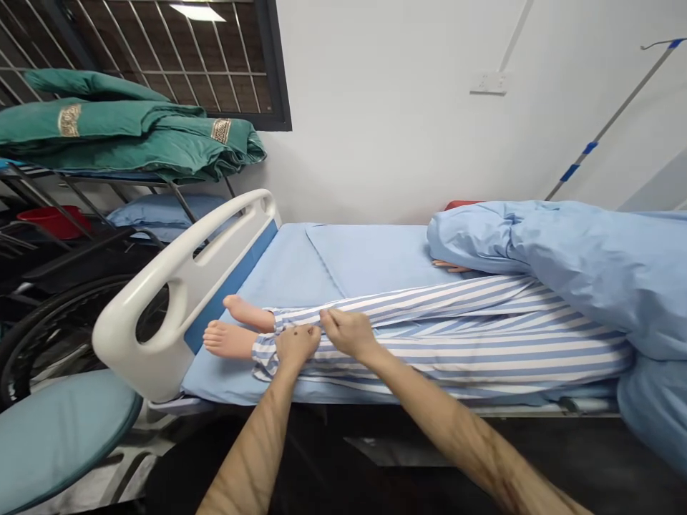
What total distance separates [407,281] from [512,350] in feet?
1.23

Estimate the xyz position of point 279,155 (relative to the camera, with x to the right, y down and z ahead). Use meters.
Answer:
(-0.358, -0.757, 1.274)

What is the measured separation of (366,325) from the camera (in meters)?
0.36

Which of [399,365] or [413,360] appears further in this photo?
[413,360]

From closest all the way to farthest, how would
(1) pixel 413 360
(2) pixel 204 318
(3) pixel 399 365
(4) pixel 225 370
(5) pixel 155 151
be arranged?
(3) pixel 399 365, (1) pixel 413 360, (4) pixel 225 370, (2) pixel 204 318, (5) pixel 155 151

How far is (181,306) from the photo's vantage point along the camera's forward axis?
1.572 ft

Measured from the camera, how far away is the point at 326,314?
36.0cm

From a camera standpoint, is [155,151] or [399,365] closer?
[399,365]

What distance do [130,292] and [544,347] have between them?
2.567 ft

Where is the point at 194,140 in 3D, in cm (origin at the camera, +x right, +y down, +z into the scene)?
(-59.0, -61.6, 90.7)

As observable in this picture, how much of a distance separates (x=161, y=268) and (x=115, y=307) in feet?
0.34

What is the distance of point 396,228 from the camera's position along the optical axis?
3.653 feet

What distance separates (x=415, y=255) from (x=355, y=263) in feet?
0.85

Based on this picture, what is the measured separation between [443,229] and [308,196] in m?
0.96

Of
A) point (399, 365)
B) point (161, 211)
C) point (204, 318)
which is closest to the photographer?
point (399, 365)

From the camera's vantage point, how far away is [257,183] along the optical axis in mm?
1372

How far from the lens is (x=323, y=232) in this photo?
104.2 cm

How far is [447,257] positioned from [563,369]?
482 mm

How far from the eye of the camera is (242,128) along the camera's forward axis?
1056 mm

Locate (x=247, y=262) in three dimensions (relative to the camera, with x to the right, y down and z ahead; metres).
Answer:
(-0.317, 0.021, 0.746)

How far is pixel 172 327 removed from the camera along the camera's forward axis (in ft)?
1.50

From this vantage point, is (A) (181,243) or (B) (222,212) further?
(B) (222,212)

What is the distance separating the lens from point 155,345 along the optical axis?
0.41 meters
